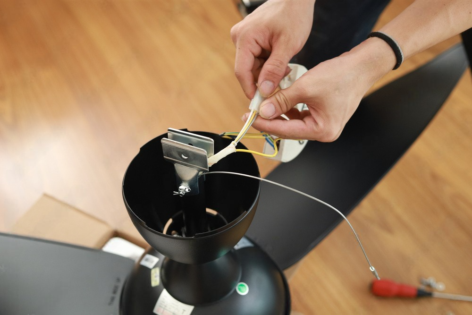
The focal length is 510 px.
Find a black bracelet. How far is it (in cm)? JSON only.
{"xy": [391, 45], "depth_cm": 56.8}
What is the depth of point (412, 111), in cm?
74.6
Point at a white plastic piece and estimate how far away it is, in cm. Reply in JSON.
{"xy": [285, 143], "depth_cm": 65.7}
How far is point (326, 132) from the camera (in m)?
0.56
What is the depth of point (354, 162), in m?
0.71
